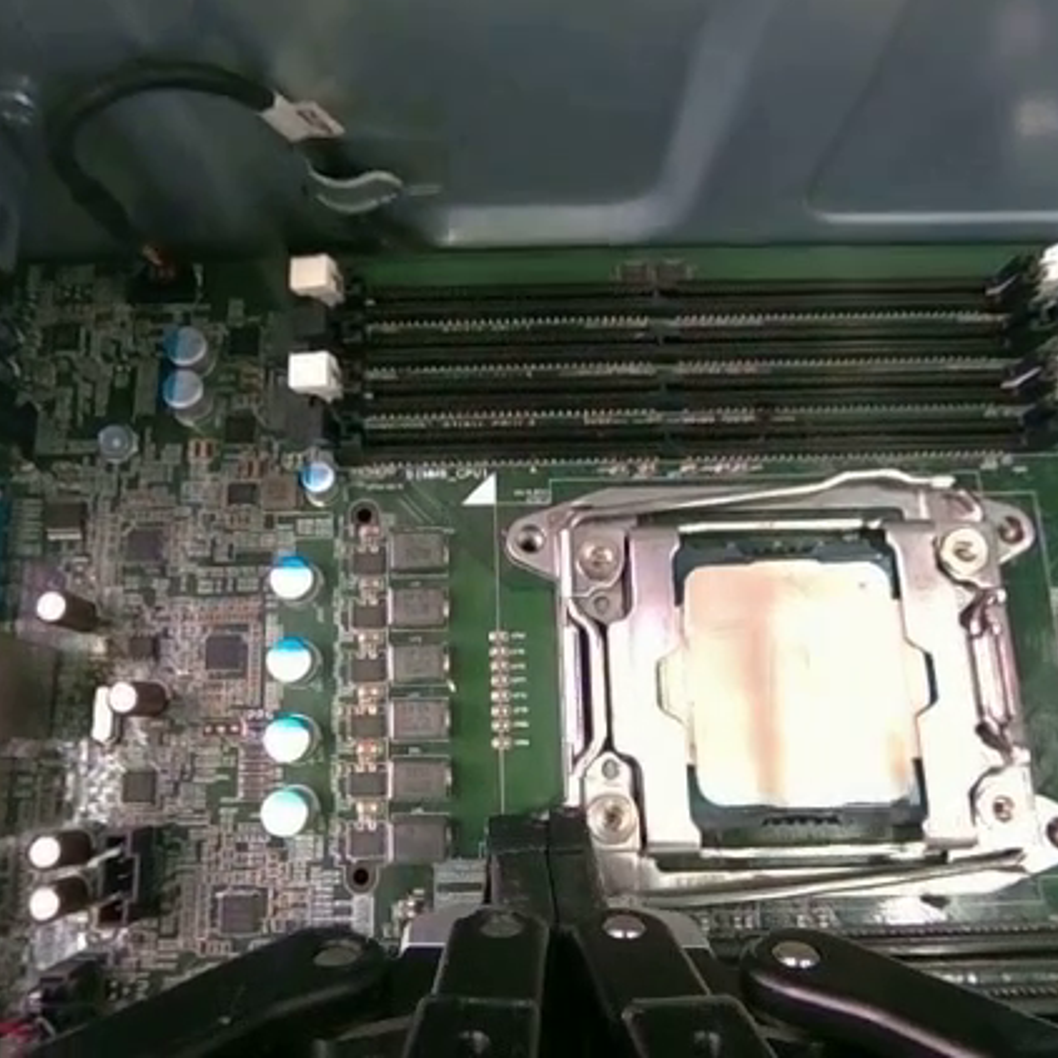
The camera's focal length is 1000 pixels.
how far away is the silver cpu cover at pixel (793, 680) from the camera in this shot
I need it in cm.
17.8 centimetres
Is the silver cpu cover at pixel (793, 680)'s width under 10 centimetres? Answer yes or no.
yes
